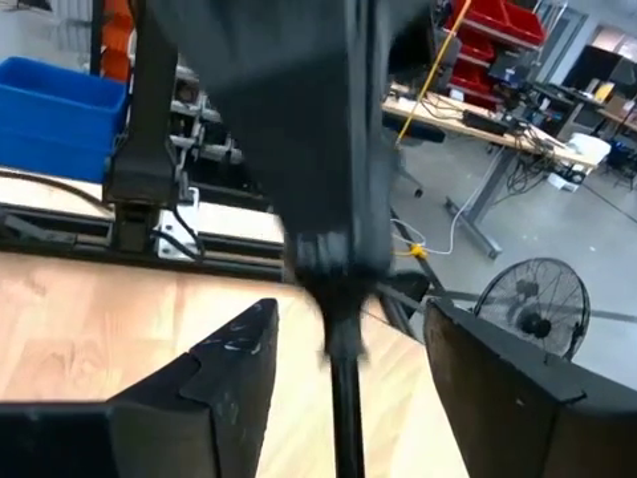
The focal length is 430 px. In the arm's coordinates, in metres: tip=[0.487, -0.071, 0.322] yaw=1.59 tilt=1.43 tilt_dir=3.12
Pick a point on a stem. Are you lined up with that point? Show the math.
Stem: pixel (344, 385)
Where the gripper would land if it went straight down: (349, 315)
Error right in the image ≈ -0.003 m
Error up in the image ≈ -0.025 m
Image right, in the arm's axes = (cos(yaw), sin(yaw)) = (cos(1.59), sin(1.59)) = (-0.019, 1.000)
Image up, in the arm's axes = (-sin(yaw), cos(yaw)) = (-1.000, -0.019)
Move = error right · image right + error up · image up = -0.003 · (-0.019, 1.000) + (-0.025) · (-1.000, -0.019) = (0.025, -0.003) m
Goal = tip + move = (0.487, -0.071) + (0.025, -0.003) = (0.512, -0.074) m
Length of the move = √(0.025² + (-0.003)²) = 0.025 m
Lined up (within 0.02 m)? 0.025 ≥ 0.02, so no
